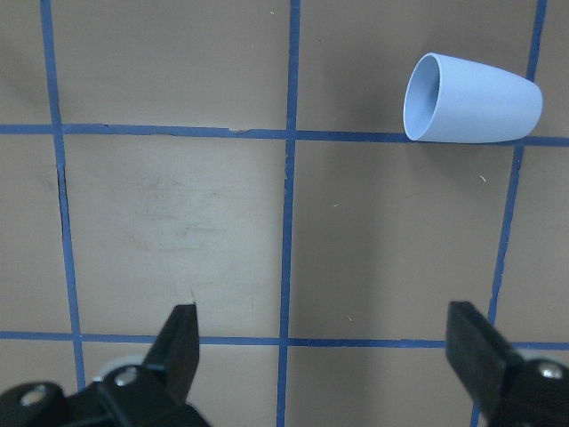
I'd like the distance from the camera to the cup. No need to be exact. Say it as you would aloud.

Fourteen inches

Before the grasp: does the cup fit within a 1 inch grip aperture?

Nope

